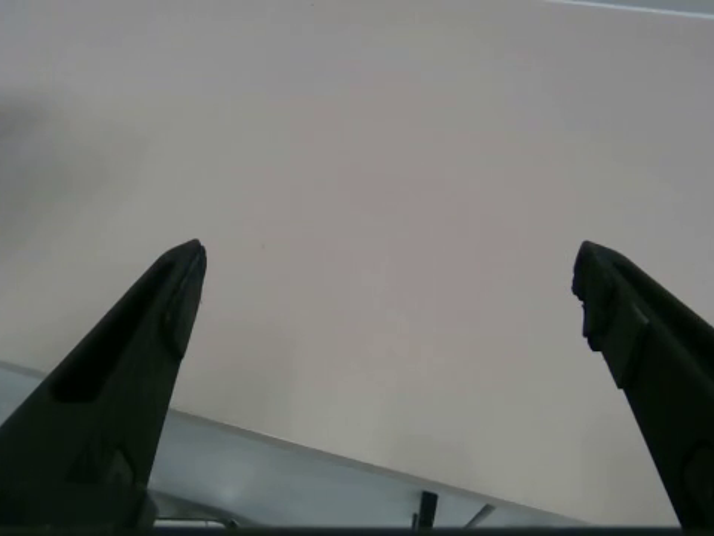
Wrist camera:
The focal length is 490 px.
Question: Relative to the camera, is the spot at pixel [524, 55] farther off than the spot at pixel [467, 198]?
Answer: yes

Question: Relative to the camera, is the spot at pixel [162, 195] farther off than the spot at pixel [606, 259]?
Answer: yes

Question: Relative to the camera, is the spot at pixel [281, 37] farther off than the spot at pixel [609, 435]?
Answer: yes

Question: Is the gap between the camera and the spot at pixel [295, 104] smaller than 32 centimetres?
Answer: no

Question: How much distance lies between the spot at pixel [162, 195] and the spot at pixel [524, 55], point to point in cm?
Answer: 34.9 centimetres

Question: Can you measure the spot at pixel [606, 259] to the spot at pixel [467, 198] in cm?
Answer: 25.3 centimetres

